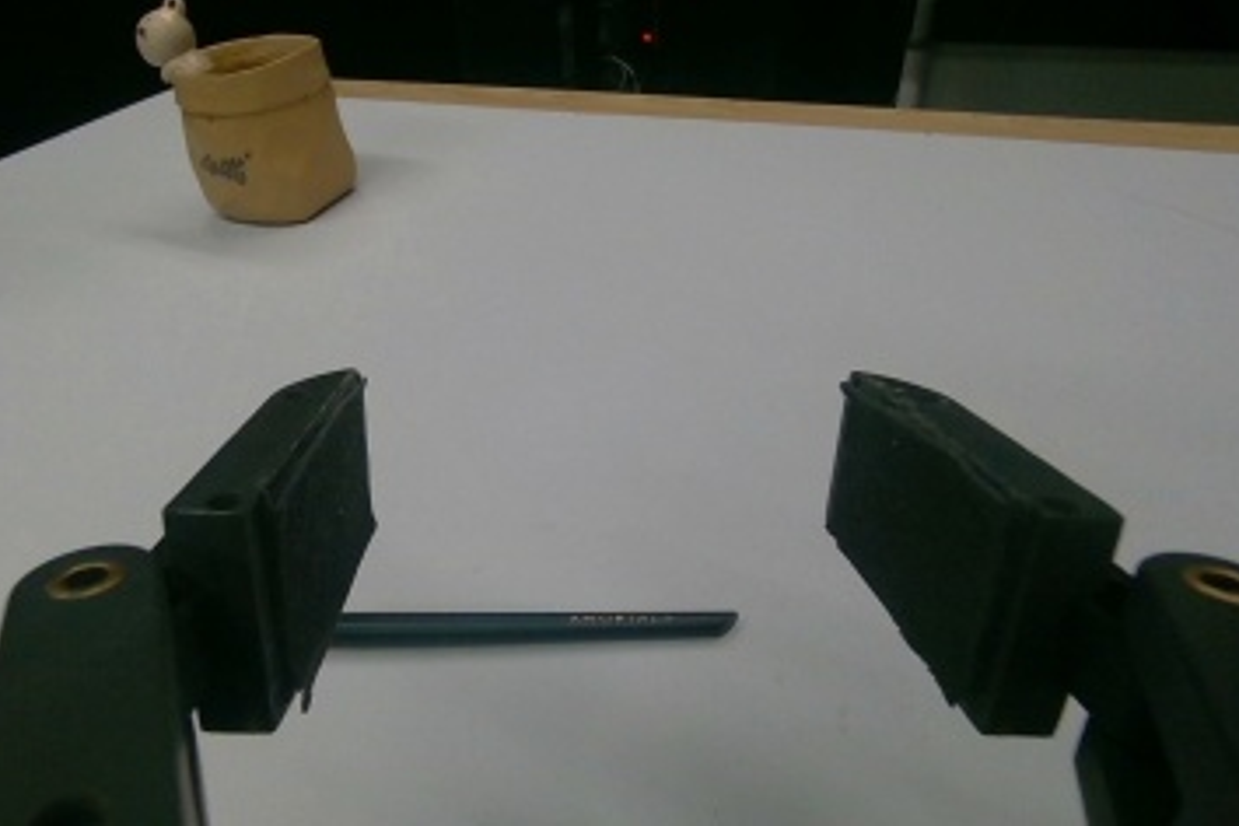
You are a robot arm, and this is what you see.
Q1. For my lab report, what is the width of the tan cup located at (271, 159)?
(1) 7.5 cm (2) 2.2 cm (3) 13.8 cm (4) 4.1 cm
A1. (1) 7.5 cm

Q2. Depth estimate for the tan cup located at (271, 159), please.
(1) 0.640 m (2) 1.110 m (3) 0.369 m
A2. (3) 0.369 m

